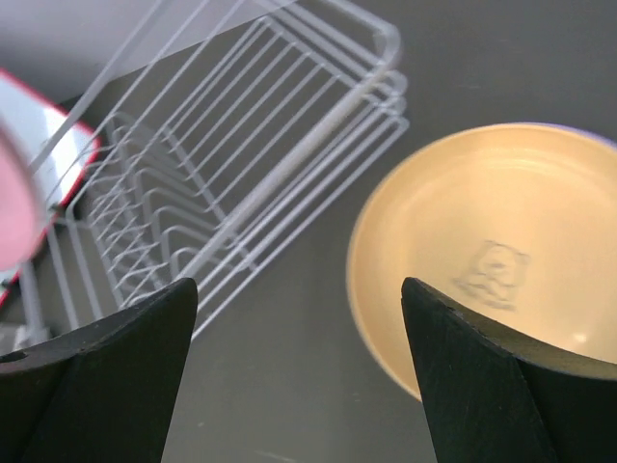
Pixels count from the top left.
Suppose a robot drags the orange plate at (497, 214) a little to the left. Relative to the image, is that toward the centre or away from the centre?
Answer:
Toward the centre
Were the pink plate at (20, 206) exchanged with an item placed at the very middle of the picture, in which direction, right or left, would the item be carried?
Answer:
Left
